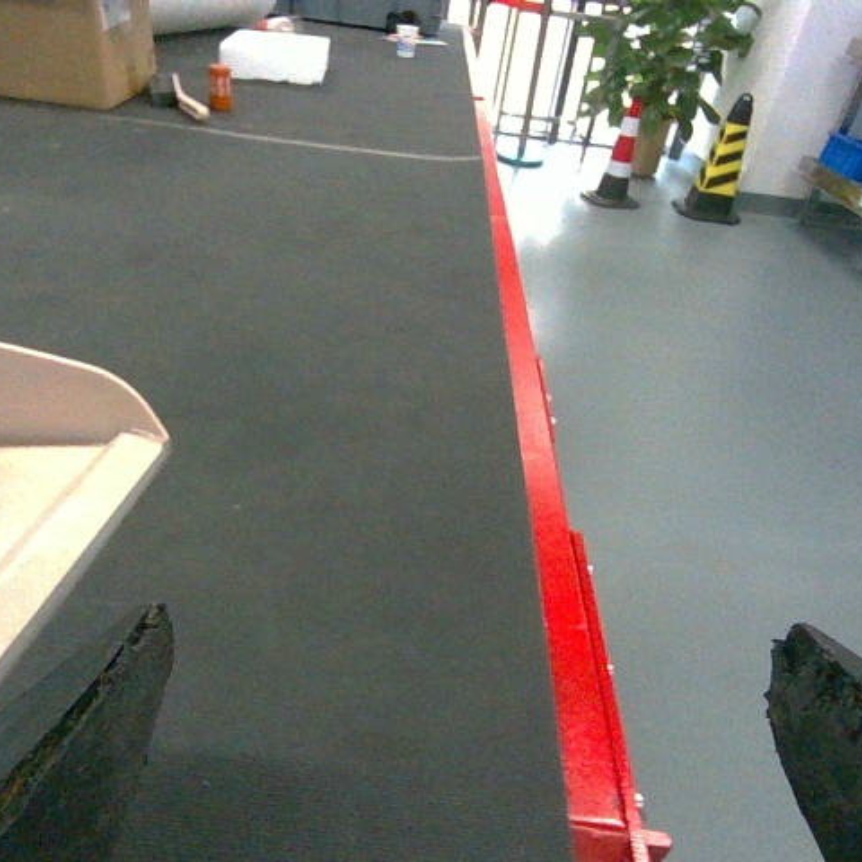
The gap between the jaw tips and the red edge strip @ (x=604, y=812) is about 33cm.
